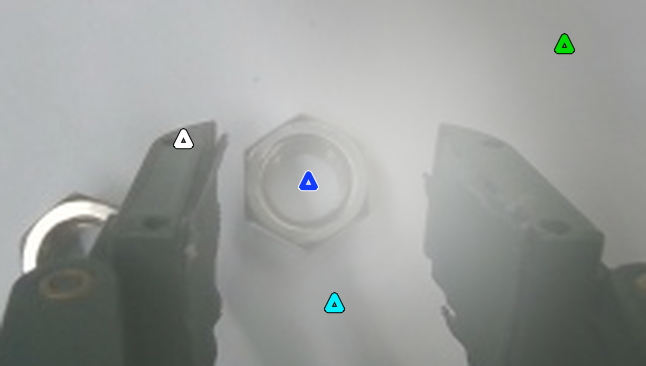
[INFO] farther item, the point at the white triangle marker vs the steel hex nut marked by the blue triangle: The steel hex nut marked by the blue triangle
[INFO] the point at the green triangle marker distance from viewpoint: 5in
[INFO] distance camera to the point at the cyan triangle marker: 5in
